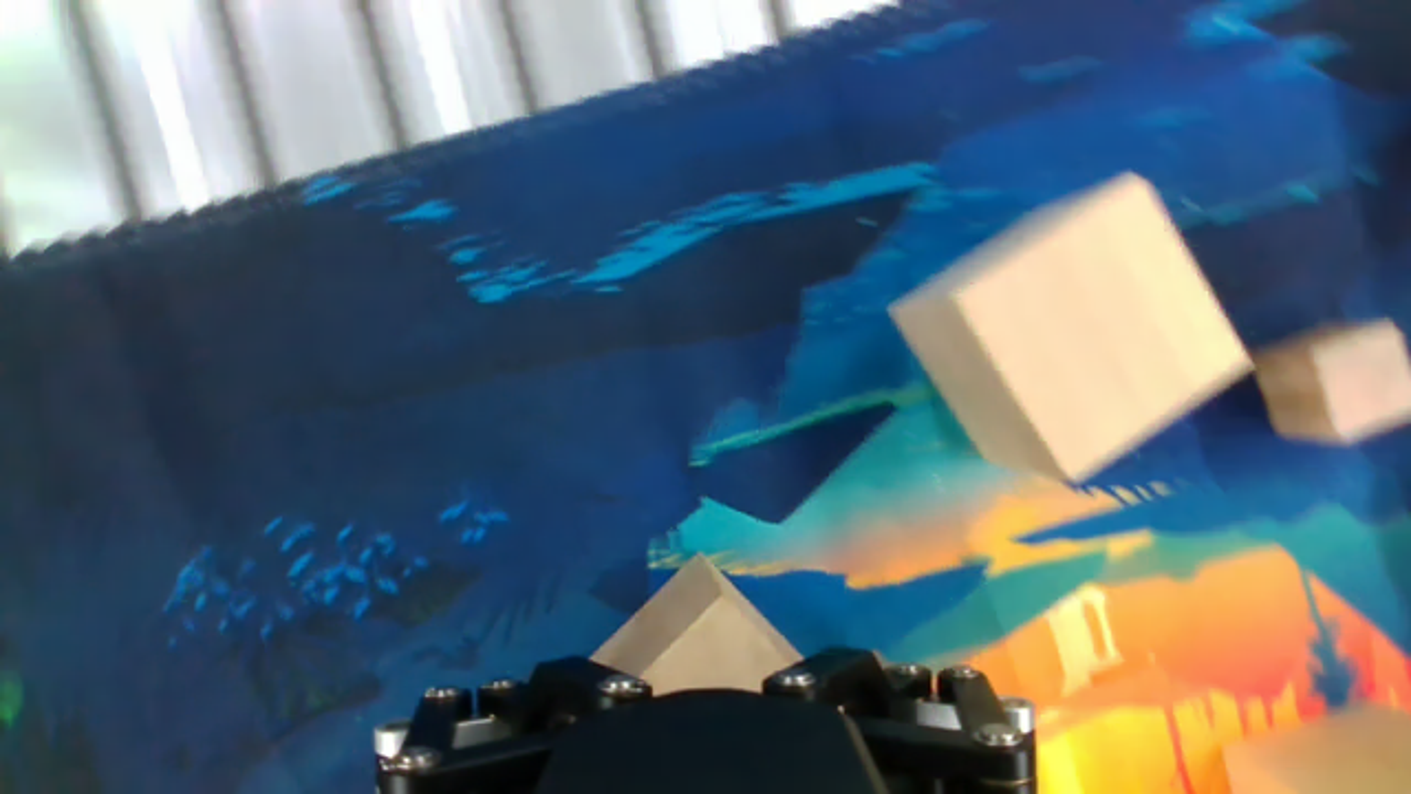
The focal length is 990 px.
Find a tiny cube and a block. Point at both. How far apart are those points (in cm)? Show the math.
Tiny cube: pixel (1334, 376), depth ≈ 30.6 cm
Block: pixel (1070, 338), depth ≈ 26.1 cm
Offset in the image plane ≈ 9.7 cm
Depth offset = 30.6 - 26.1 = 4.5 cm
Total distance = sqrt(offset in the image plane^2 + depth offset^2) = sqrt(9.7^2 + 4.5^2) = 10.7 cm
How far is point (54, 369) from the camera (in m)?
0.295
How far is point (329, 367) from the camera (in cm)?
30.2
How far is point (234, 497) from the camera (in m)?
0.302
